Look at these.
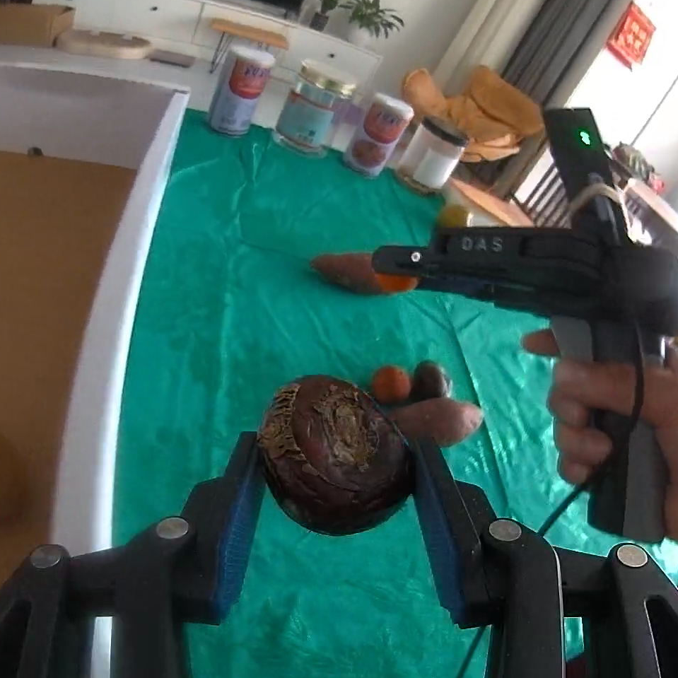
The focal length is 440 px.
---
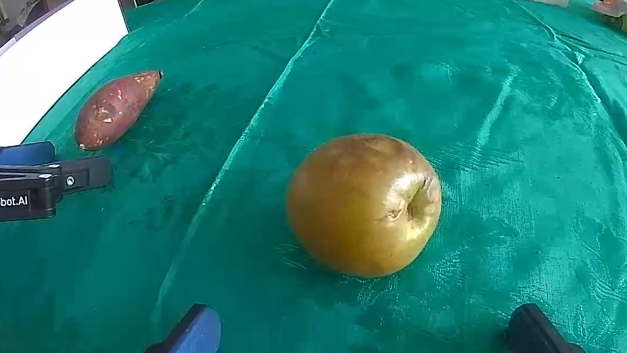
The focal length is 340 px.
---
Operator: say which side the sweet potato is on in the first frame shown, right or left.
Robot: Right
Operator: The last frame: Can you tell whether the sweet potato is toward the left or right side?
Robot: Left
